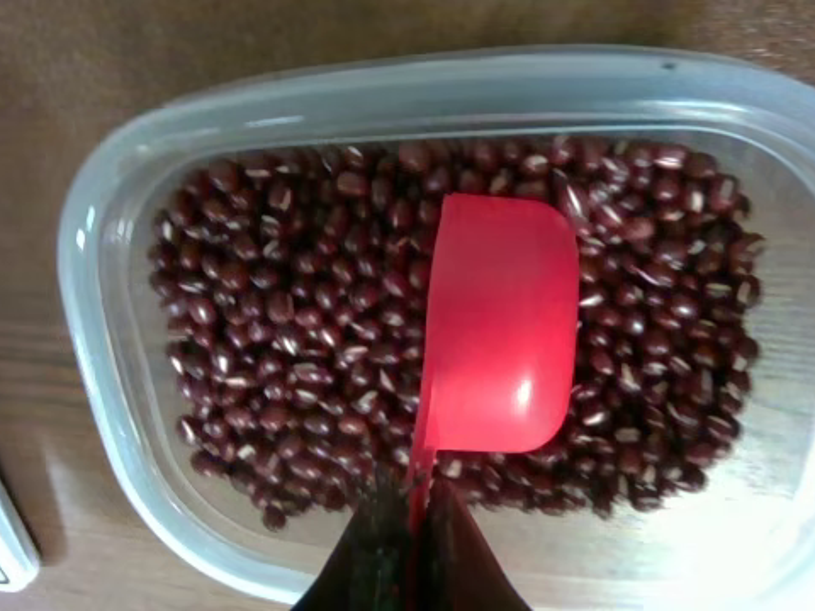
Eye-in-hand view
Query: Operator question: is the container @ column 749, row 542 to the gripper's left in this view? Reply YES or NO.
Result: NO
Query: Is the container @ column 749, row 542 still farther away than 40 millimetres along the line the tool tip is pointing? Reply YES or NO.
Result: YES
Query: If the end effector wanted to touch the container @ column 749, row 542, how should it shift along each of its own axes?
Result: 111 millimetres to the right, then 80 millimetres down, then 65 millimetres forward
